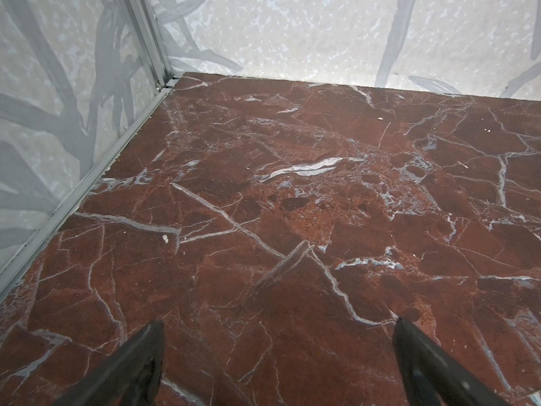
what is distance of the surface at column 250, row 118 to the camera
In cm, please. 30.8 centimeters
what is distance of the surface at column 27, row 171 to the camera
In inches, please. 10.1 inches
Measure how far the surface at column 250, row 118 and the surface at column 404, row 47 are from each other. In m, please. 0.265 meters
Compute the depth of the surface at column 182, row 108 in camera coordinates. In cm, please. 32.6 centimeters
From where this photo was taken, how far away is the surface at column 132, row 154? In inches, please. 10.6 inches
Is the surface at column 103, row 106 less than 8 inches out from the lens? no
